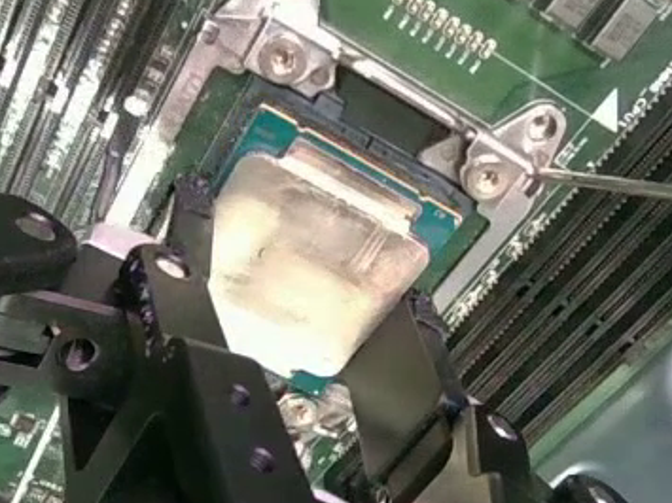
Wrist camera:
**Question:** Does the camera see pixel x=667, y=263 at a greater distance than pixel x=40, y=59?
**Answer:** yep

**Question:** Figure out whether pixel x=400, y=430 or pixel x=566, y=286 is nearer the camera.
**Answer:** pixel x=400, y=430

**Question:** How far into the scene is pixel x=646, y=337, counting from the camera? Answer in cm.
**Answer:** around 18.1 centimetres

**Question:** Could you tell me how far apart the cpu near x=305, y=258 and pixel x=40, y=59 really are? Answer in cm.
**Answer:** around 6.2 centimetres

